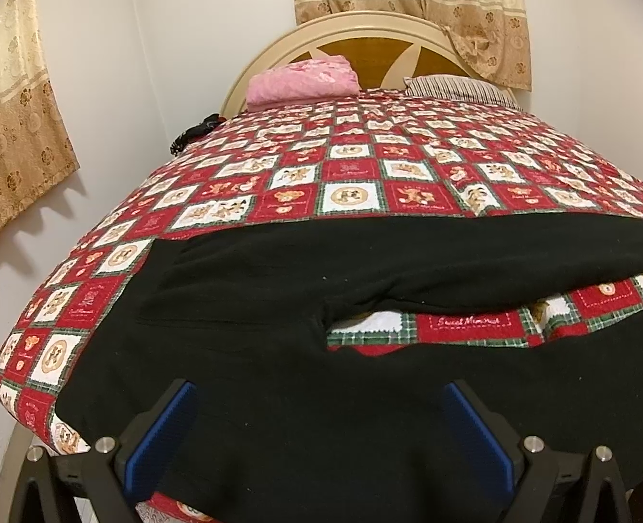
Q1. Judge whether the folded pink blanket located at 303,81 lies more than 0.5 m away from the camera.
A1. yes

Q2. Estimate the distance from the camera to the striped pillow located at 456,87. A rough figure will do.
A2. The camera is 1.2 m from the striped pillow located at 456,87.

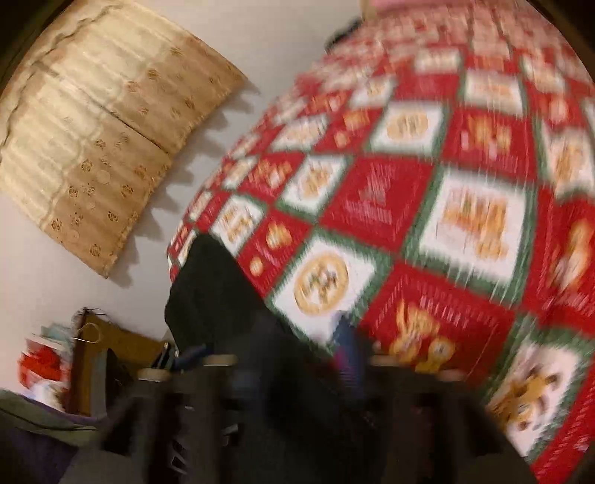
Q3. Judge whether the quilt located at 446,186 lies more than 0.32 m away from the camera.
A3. no

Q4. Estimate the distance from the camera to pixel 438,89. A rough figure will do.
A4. The camera is 0.2 m from pixel 438,89.

